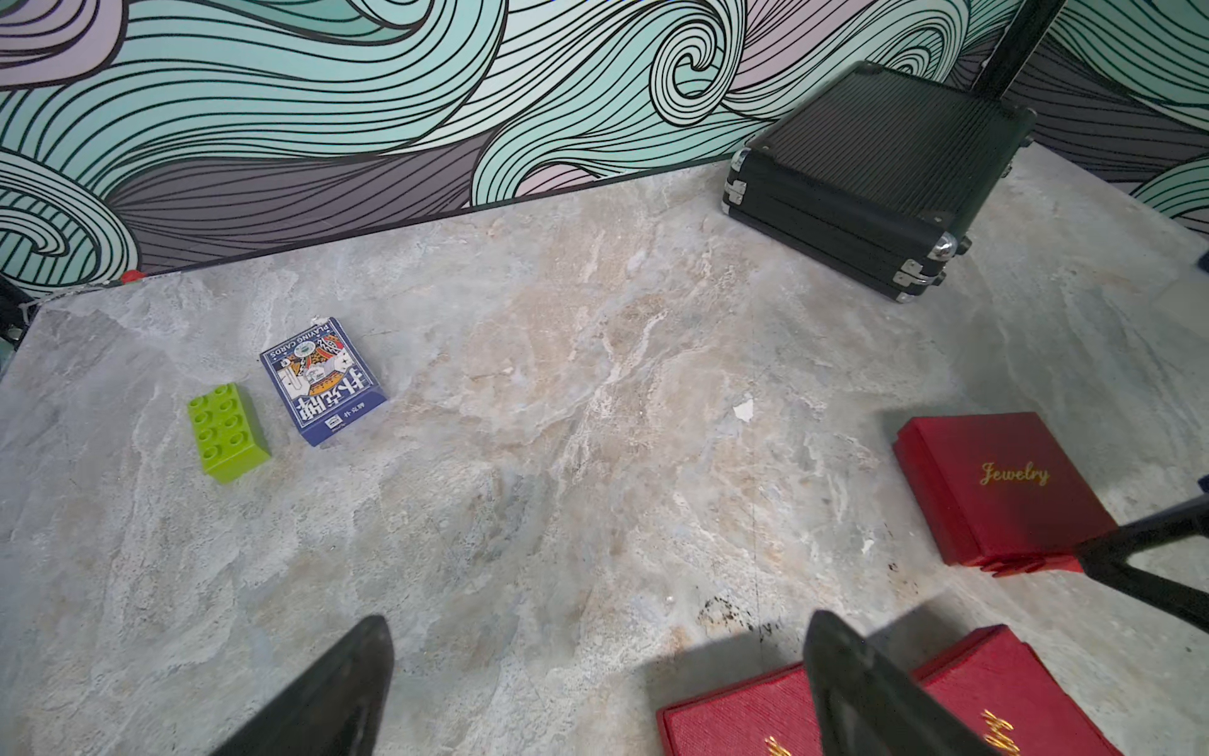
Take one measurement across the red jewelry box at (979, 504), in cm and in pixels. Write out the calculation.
Physical size ≈ 10.3 cm
Opposite edges: (934, 537), (1059, 447)
Size in pixels = √((1059 − 934)² + (537 − 447)²) = 154 px
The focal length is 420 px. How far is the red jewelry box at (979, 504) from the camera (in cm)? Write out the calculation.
Depth = focal length × physical size / size in pixels = 420 × 10.3 / 154 = 28.1 cm
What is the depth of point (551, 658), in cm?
23.8
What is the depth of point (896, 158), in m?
0.41
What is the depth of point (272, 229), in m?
0.44
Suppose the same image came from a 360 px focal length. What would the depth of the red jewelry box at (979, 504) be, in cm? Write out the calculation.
Depth = focal length × physical size / size in pixels = 360 × 10.3 / 154 = 24.1 cm
